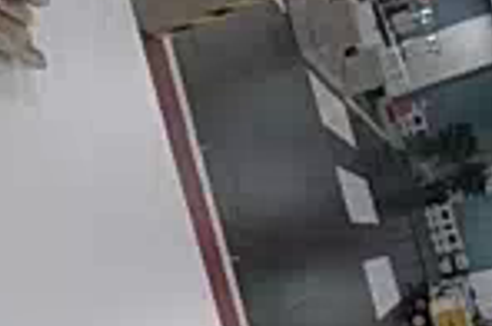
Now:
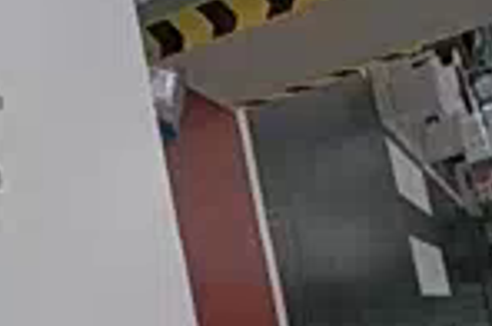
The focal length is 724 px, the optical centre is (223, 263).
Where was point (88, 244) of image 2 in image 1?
[76, 25]
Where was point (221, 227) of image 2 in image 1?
hidden
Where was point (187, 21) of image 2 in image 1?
out of view
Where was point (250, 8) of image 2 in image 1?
out of view
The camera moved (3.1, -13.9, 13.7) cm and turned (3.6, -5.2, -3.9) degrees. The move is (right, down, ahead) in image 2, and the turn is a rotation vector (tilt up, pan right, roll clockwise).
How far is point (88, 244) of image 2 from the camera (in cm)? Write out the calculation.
Same point in image 1: (76, 25)
Lens distortion: small
Without the rotation = (76, 25) rotated by (-3.6, 5.2, 3.9) degrees = (160, 70)
Parallax in y = 70 - 244 = -174 px
Pixels from centre = 70 - 263 = -193 px
Depth = (focal length * move down - pixels from centre * move ahead) / parallax = (724 * (-13.9) - (-193) * 13.7) / (-174) = (-10063.6 - (-2644.1)) / (-174) = -7419.5 / (-174) = 42.6 cm
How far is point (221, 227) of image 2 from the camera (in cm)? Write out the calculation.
Same point in image 1: hidden, so can't triangulate
Estimated depth: about 271.3 cm
